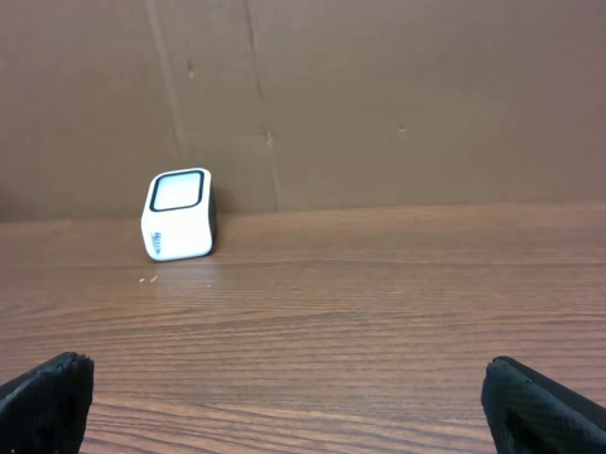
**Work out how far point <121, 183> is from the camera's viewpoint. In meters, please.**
roughly 0.696 m

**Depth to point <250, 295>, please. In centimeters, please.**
roughly 45.3 cm

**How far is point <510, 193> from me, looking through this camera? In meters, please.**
roughly 0.580 m

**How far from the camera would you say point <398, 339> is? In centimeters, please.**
roughly 36.4 cm

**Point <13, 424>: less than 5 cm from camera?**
no

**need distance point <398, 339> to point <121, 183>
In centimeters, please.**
roughly 54.6 cm

